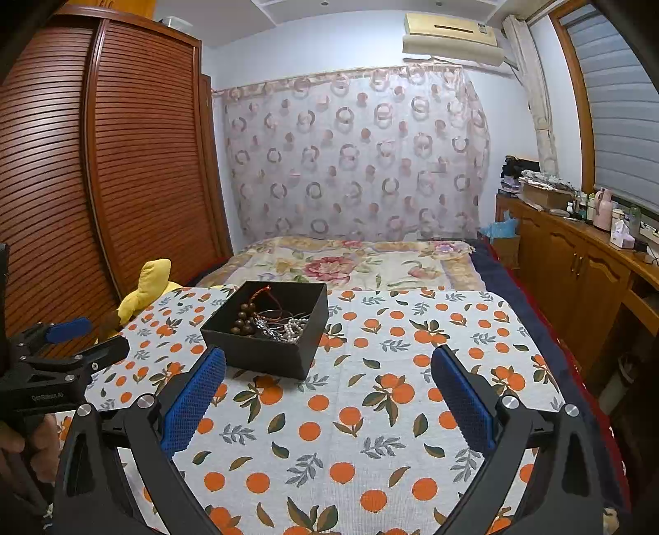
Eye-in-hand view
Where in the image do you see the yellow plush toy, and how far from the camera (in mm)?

(144, 291), 569 mm

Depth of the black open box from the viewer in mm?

~258 mm

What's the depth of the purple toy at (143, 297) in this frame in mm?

not visible

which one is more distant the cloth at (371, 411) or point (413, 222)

point (413, 222)

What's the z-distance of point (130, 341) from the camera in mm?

~336 mm

